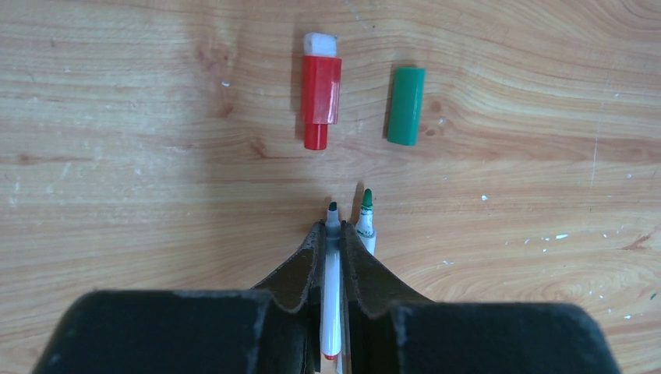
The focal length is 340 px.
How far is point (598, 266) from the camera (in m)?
0.22
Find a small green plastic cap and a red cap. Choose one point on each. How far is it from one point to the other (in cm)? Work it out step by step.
Small green plastic cap: pixel (409, 75), depth: about 13.1 cm
Red cap: pixel (322, 68), depth: about 11.6 cm
Difference across the image: about 3.3 cm
Depth difference = 13.1 - 11.6 = 1.5 cm
Straight-line distance = sqrt(difference across the image^2 + depth difference^2) = sqrt(3.3^2 + 1.5^2) = 3.6 cm
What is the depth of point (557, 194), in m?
0.19
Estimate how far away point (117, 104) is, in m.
0.11
